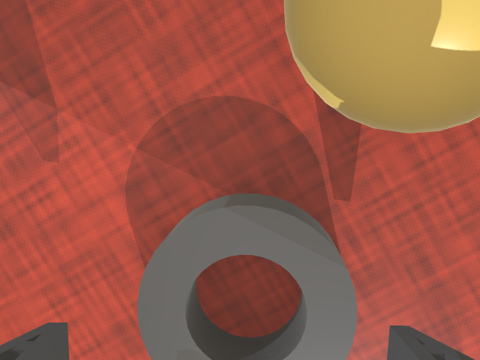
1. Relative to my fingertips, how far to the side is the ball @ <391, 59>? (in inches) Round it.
right 1
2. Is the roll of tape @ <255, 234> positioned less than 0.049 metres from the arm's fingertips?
yep
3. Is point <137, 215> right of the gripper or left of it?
left
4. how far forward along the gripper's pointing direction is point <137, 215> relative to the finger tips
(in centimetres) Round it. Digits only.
3
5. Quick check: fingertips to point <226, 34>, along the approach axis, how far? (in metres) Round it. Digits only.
0.03
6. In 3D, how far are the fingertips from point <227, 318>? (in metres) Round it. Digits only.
0.03
